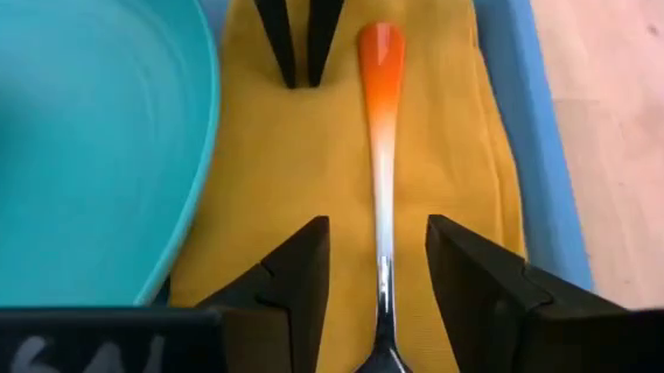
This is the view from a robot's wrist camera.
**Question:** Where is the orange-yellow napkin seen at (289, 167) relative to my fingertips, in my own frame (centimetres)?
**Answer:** left: 3.0; up: 0.5; forward: 3.8

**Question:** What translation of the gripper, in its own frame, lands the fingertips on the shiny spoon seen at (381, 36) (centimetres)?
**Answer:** right: 0.8; up: 5.0; forward: 8.3

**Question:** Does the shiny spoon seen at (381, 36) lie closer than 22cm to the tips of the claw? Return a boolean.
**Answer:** True

